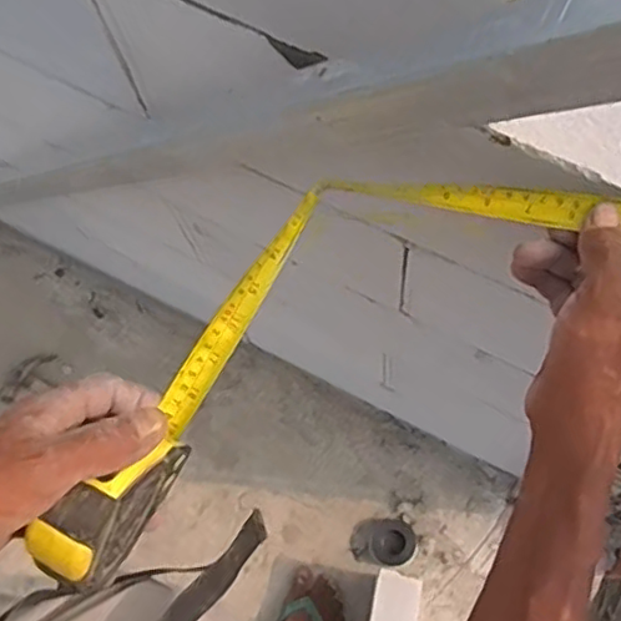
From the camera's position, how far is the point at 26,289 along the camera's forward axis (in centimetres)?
164.0

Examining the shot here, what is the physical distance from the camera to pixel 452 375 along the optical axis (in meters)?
1.432

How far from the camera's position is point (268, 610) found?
53.01 inches

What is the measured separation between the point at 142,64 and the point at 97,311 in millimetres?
1030

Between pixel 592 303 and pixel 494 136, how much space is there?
0.139 meters

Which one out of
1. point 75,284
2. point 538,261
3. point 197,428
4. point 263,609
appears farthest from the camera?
point 75,284

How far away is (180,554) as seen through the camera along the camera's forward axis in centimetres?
140.1

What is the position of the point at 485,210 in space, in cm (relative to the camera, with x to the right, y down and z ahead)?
(10.9, -6.2, 45.5)

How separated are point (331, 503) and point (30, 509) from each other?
1.124 m

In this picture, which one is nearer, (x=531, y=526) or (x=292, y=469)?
(x=531, y=526)

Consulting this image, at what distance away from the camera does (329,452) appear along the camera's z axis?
4.836 ft

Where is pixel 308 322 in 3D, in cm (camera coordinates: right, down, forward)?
(-0.2, 2.6, 147.7)

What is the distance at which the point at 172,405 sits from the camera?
46.1 centimetres

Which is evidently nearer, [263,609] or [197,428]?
[263,609]

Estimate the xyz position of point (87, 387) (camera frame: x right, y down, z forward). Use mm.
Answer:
(-129, 45, 435)

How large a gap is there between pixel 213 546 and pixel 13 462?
1.121m

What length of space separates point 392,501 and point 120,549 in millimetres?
1067

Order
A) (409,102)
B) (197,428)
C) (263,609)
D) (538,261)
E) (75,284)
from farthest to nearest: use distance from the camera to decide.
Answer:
(75,284) → (197,428) → (263,609) → (538,261) → (409,102)

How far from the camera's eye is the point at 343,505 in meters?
1.437

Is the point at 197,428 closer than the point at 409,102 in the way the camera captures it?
No

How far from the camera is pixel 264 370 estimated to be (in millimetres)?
1525

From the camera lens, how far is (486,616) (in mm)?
383

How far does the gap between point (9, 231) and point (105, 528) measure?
4.644 feet
